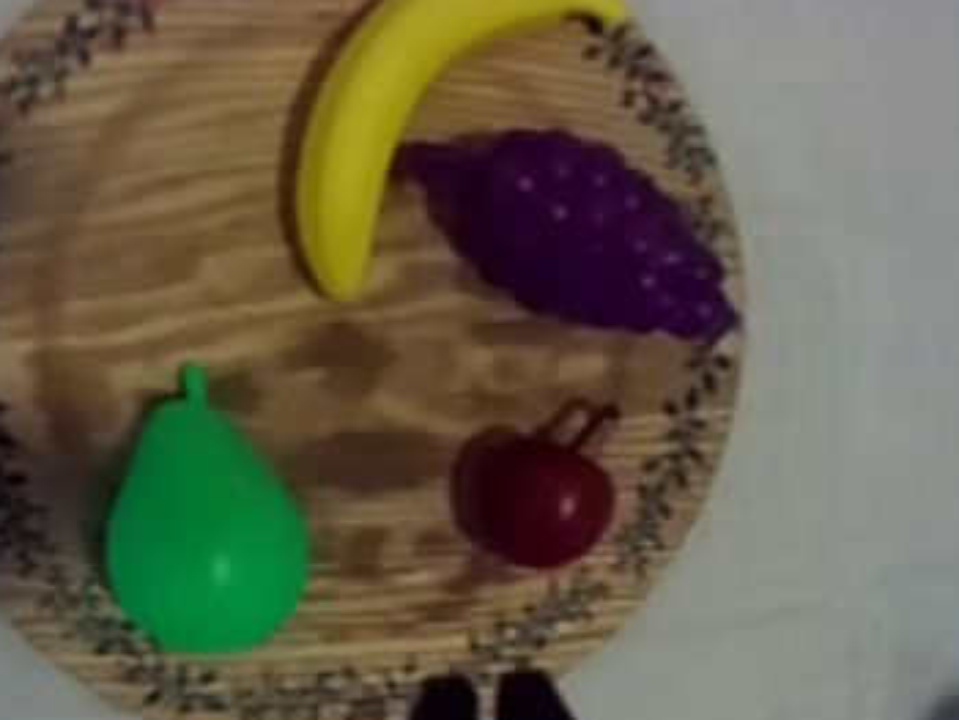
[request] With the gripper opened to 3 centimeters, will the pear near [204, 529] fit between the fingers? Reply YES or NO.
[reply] NO
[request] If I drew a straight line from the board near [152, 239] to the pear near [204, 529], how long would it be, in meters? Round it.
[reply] Approximately 0.11 meters.
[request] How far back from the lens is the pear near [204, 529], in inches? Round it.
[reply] It's about 13 inches away.
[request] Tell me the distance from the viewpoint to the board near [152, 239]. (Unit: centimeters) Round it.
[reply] Looks like 37 centimeters.
